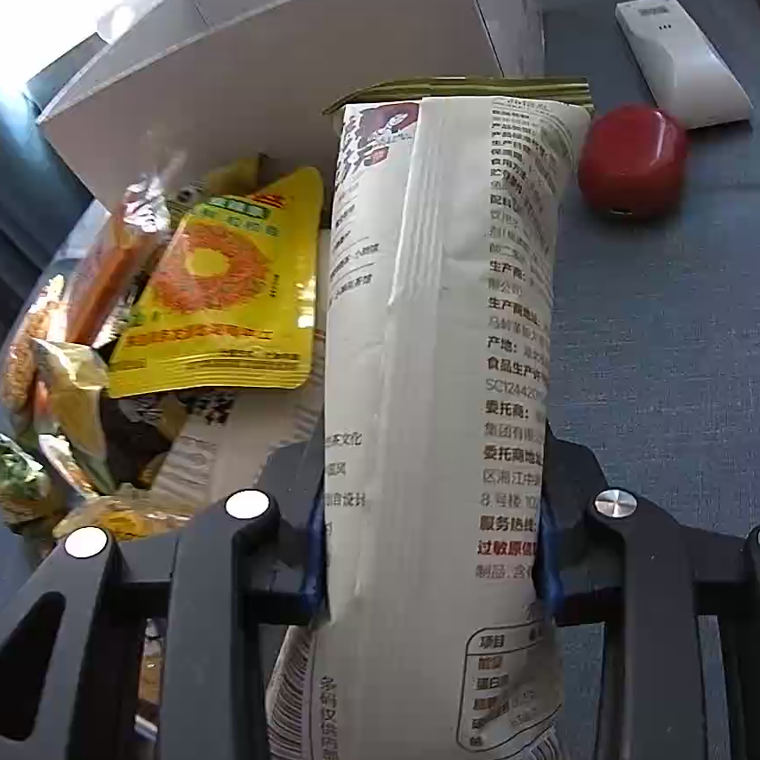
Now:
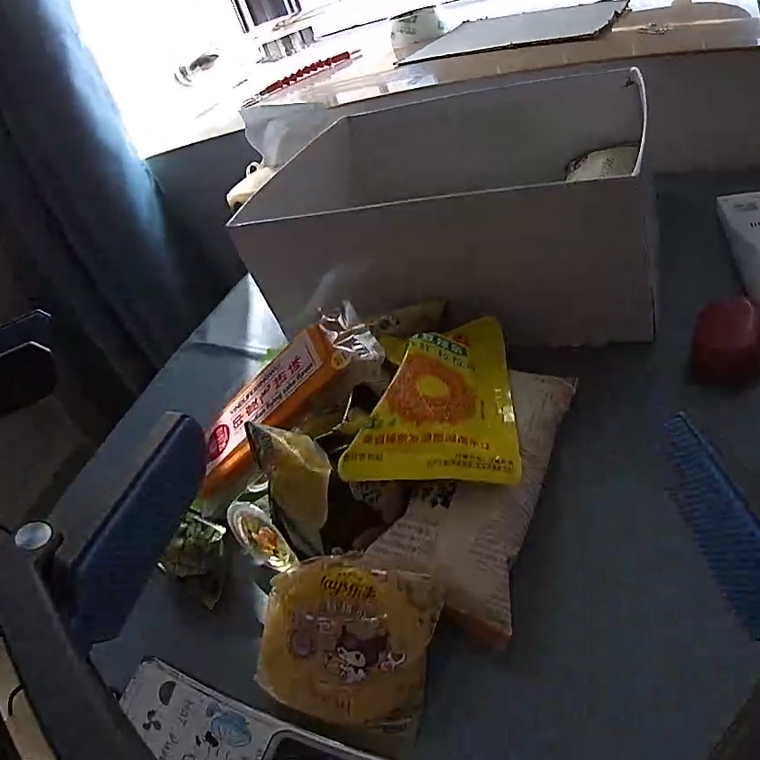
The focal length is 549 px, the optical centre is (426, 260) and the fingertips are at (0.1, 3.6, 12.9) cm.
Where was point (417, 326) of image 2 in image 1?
[225, 192]
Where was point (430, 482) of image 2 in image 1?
[198, 391]
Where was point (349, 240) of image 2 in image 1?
[148, 102]
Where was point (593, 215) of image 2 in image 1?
[407, 10]
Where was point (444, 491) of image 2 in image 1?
[221, 402]
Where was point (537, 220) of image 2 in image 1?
[339, 29]
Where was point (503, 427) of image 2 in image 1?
[298, 306]
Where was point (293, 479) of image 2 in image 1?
[66, 401]
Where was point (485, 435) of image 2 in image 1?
[269, 320]
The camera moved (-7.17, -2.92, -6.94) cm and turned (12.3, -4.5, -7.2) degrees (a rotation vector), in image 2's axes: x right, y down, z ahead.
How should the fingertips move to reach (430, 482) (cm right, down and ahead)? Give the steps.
Same point in image 1: (198, 391)
Lens distortion: large, but it has little effect on this depth
Without the rotation = (198, 391) rotated by (-12.3, 4.5, 7.2) degrees = (210, 488)
Shift in x = 210 - 430 = -220 px
Pixels from centre = 210 - 426 = -216 px
Depth = (focal length * move right - pixels from centre * move ahead) / shift = (549 * (-7.17) - (-216) * (-6.94)) / (-220) = (-3936.33 - 1499.04) / (-220) = -5435.37 / (-220) = 24.7 cm
Right of the camera: about 0.2 cm
Down from the camera: about 10.6 cm
From the fingertips = (right, down, depth) - fingertips = (0.2, 10.6, 24.7) - (0.1, 3.6, 12.9) = (0.1, 7.0, 11.8) cm
If I closed now, would that point be between the fingertips? no
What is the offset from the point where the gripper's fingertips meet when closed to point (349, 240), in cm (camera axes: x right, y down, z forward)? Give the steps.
Same point in image 1: (148, 102)
Lens distortion: too large to triangulate
Depth by eye: about 34.8 cm
Right of the camera = (x - centre x) * depth / focal length = (349 - 426) * 34.8 / 549 = -4.9 cm
Down from the camera = (y - centre y) * depth / focal length = (240 - 260) * 34.8 / 549 = -1.3 cm
From the fingertips = (right, down, depth) - fingertips = (-4.9, -1.3, 34.8) - (0.1, 3.6, 12.9) = (-5.0, -4.9, 21.9) cm
If I closed now, would that point be between the fingertips? no
